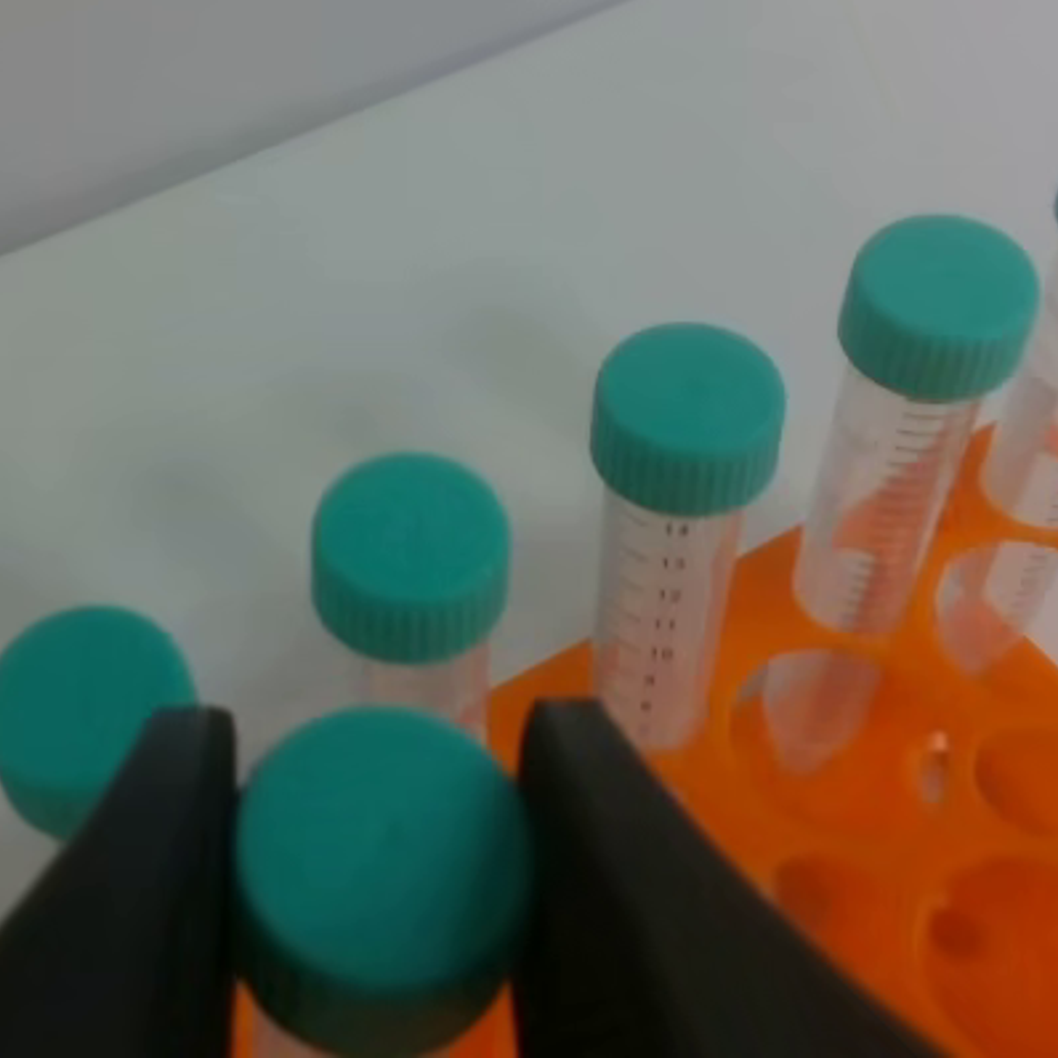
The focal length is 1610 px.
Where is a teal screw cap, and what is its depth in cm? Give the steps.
Location: (408, 532)
Endpoints: (410, 455), (410, 663)
Apparent span = 663 − 455 = 208 px
Physical span ≈ 2.7 cm
Depth = focal length × physical span ÷ apparent span = 1610 × 2.7 ÷ 208 = 20.9 cm
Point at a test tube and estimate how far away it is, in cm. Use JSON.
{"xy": [689, 394], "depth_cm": 20.8}
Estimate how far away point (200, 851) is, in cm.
9.9
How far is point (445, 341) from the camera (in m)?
0.400
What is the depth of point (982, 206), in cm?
42.4
